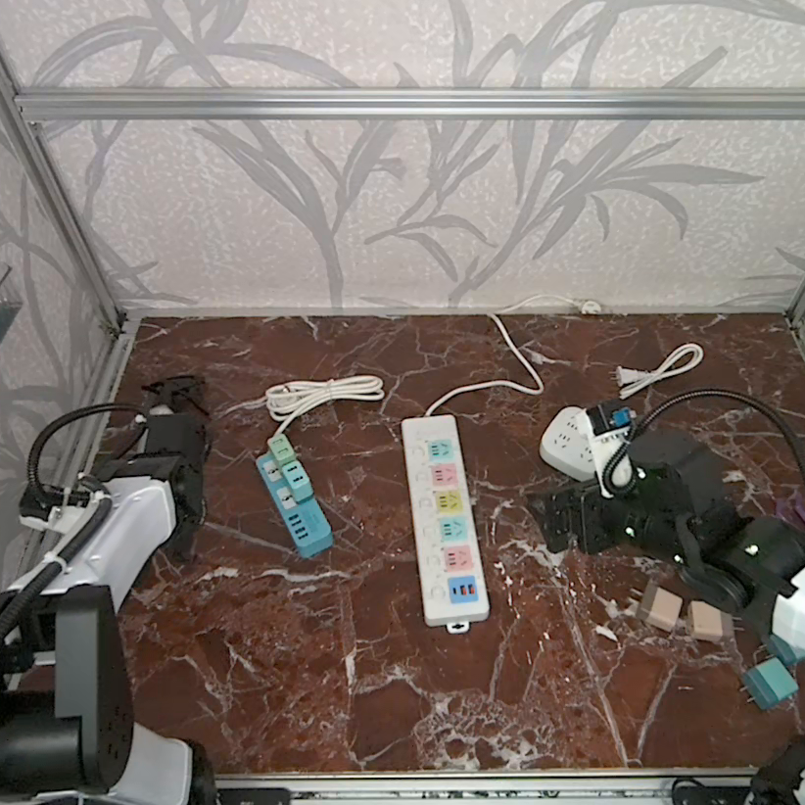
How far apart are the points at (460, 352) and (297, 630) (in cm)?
51.6
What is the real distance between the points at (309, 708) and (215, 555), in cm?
24.3
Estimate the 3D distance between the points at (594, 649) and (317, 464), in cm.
45.5
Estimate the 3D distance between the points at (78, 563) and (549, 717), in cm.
56.8
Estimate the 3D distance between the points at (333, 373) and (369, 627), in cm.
42.5
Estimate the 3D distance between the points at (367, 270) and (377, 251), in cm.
4.8
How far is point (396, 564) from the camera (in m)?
0.95
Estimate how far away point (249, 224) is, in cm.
115.7
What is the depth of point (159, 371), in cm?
117.7
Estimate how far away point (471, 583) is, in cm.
90.7
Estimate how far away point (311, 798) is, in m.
0.79
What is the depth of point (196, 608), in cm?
91.7
